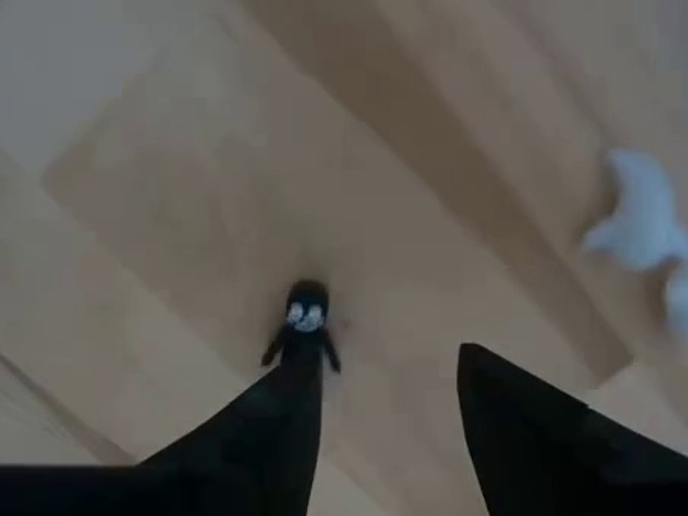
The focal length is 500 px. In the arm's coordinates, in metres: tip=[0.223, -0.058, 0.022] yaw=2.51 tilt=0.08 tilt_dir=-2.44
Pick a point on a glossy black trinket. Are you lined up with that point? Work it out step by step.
Glossy black trinket: pixel (305, 317)
Going straight down, the gripper lands at: (382, 313)
Gap right in the picture ≈ -0.021 m
Gap up in the picture ≈ 0.001 m
Picture right, in the arm's axes = (cos(yaw), sin(yaw)) = (cos(2.51), sin(2.51)) = (-0.807, 0.590)
Picture up, in the arm's axes = (-sin(yaw), cos(yaw)) = (-0.590, -0.807)
Move = gap right × picture right + gap up × picture up = -0.021 × (-0.807, 0.590) + 0.001 × (-0.590, -0.807) = (0.016, -0.013) m
Target = tip + move = (0.223, -0.058) + (0.016, -0.013) = (0.239, -0.071) m
Length of the move = √(0.016² + (-0.013)²) = 0.021 m
Lined up (within 0.02 m)? 0.021 ≥ 0.02, so no
